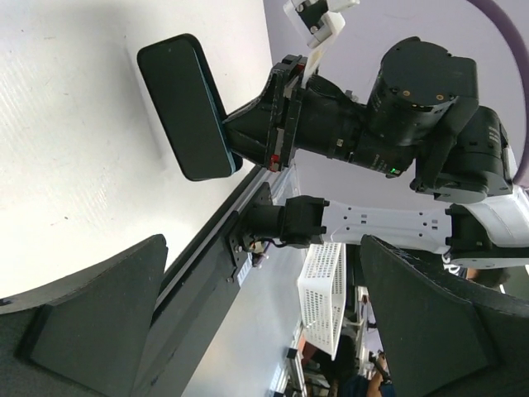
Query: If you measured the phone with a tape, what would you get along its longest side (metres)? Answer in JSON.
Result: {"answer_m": 0.142}
